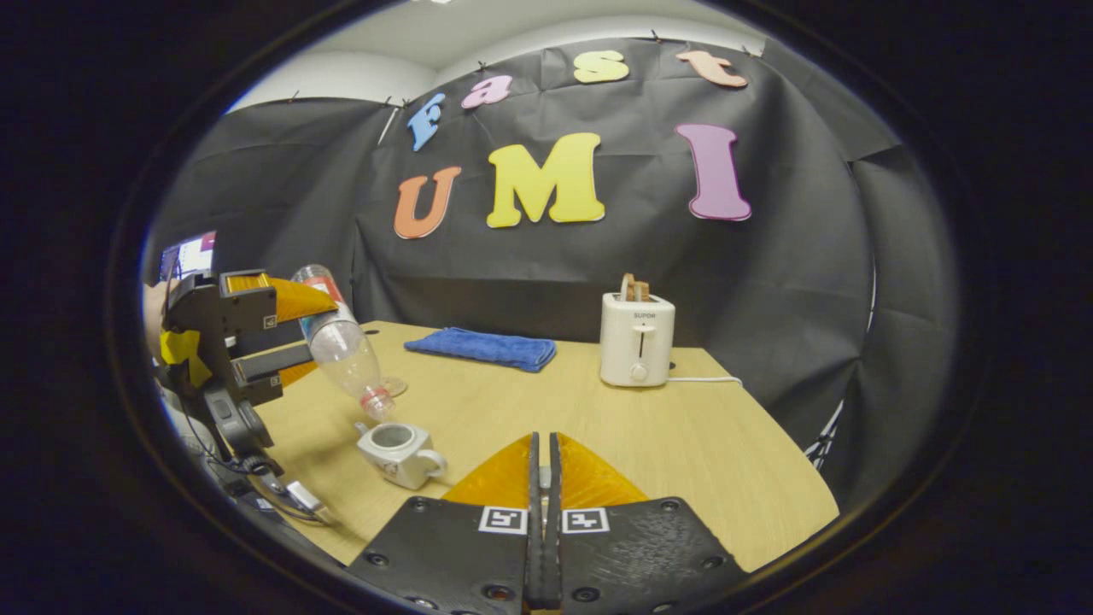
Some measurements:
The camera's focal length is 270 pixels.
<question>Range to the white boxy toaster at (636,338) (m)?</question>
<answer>About 0.428 meters.</answer>
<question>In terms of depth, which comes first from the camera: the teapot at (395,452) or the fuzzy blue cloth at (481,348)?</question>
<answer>The teapot is the nearer one.</answer>
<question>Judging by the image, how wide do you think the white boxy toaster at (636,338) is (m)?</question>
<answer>Close to 0.127 meters.</answer>
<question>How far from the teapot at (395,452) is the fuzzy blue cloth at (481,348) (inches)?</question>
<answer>Approximately 17.4 inches.</answer>
